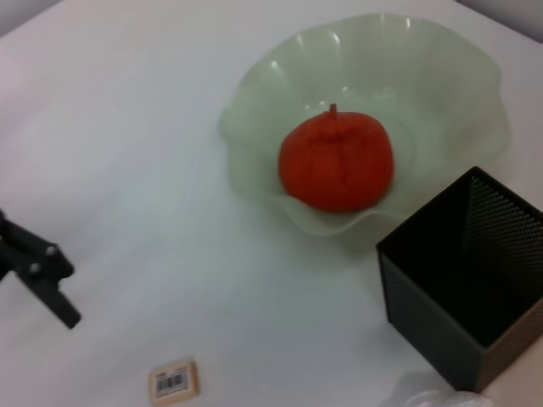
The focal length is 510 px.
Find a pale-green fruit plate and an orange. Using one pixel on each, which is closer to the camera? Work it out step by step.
Pale-green fruit plate: pixel (441, 76), depth ≈ 41.9 cm
Orange: pixel (337, 162), depth ≈ 37.8 cm
Depths: 37.8 < 41.9
Closer: orange
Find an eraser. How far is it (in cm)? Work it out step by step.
Position in the image: (174, 382)
Edges: (149, 388), (198, 377)
Size in the image = √((198 - 149)² + (388 - 377)²) = 50 px
True size ≈ 3.4 cm
Distance = focal length × true size / size in the image = 510 × 3.4 / 50 = 34.7 cm
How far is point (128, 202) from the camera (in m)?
0.469
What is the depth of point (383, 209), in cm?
39.7
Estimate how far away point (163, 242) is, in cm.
43.5
